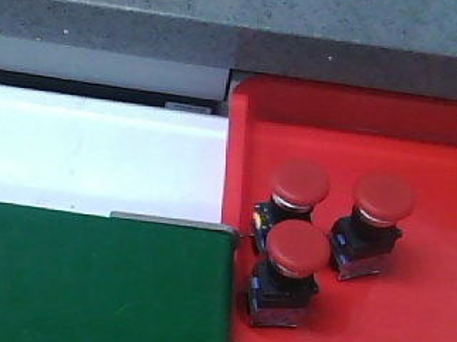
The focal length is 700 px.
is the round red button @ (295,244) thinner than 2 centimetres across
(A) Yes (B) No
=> (B) No
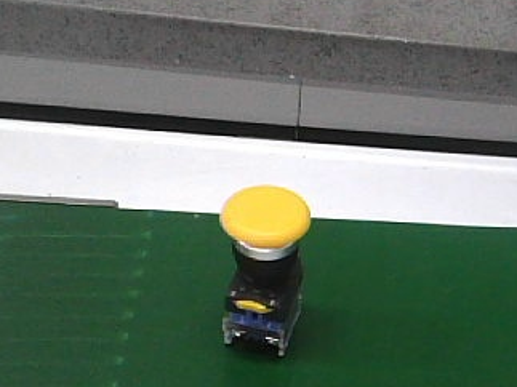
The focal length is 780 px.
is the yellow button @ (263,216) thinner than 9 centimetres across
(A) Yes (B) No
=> (A) Yes
